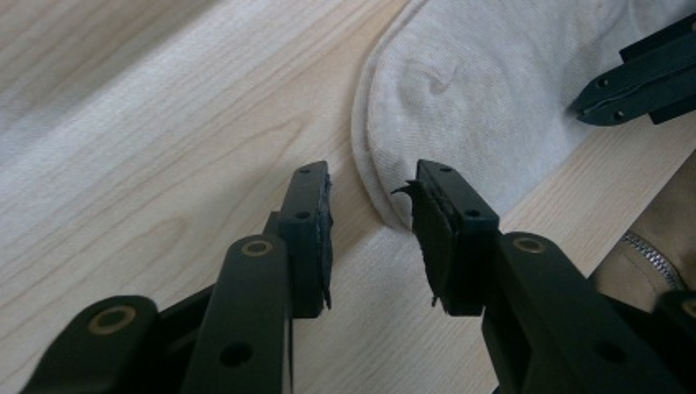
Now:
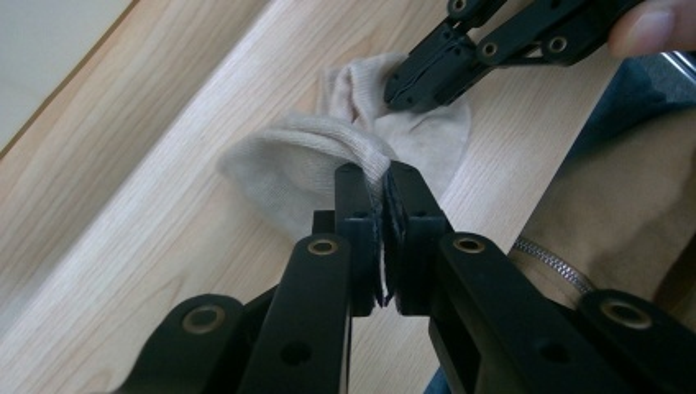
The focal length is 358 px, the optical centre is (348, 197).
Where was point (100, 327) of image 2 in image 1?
[185, 158]
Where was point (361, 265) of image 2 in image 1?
on the gripper
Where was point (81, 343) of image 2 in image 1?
[154, 173]
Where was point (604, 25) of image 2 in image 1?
moved
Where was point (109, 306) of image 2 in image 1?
[201, 132]
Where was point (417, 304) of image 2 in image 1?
on the gripper
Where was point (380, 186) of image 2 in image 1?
moved
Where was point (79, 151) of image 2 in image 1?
out of view
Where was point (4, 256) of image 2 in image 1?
[70, 19]
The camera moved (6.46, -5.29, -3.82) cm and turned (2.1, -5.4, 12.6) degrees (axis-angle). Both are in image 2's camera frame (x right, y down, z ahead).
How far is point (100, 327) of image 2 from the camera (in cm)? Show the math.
Same point in image 1: (185, 158)
Lens distortion: small
With the camera's turn undone = (185, 158) rotated by (-2.1, 5.4, -12.6) degrees = (221, 204)
Parallax in y = 204 − 327 = -123 px
Pixels from centre = 204 − 197 = 7 px
Depth = (focal length × move down − pixels from centre × move ahead) / parallax = (358 × (-5.29) − 7 × (-3.82)) / (-123) = (-1893.82 − (-26.74)) / (-123) = -1867.08 / (-123) = 15.2 cm
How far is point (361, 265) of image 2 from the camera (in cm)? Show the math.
Same point in image 1: it moves with the camera, so can't triangulate
Estimated depth ≈ 8.2 cm
